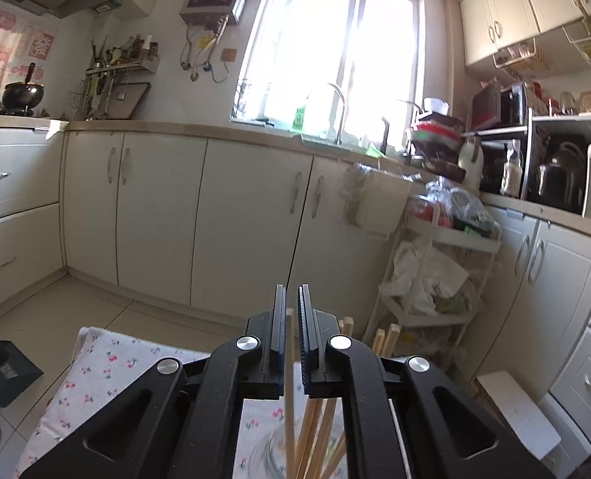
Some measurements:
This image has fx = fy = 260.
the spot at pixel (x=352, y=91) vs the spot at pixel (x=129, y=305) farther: spot at pixel (x=352, y=91)
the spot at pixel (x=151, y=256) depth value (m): 0.909
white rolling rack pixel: (x=436, y=274)
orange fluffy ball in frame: No
